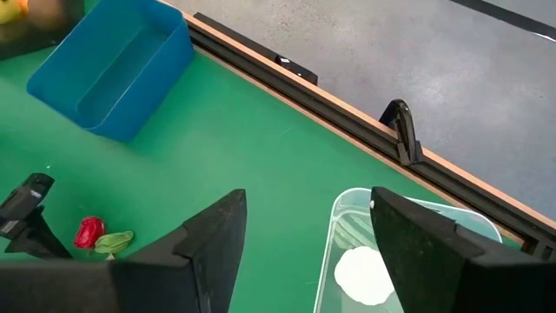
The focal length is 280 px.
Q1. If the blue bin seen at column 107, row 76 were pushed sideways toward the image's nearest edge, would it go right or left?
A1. left

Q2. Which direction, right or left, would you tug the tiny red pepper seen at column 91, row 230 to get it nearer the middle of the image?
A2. right

